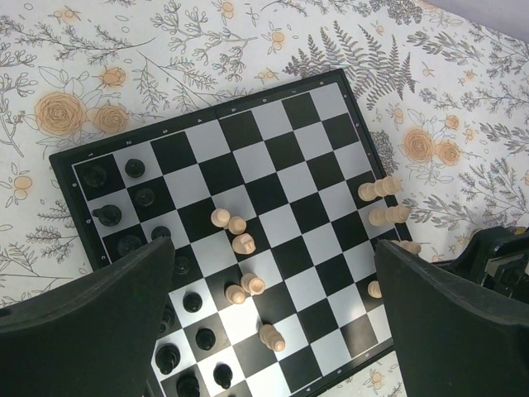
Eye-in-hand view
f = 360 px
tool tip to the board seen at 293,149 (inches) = 8.0
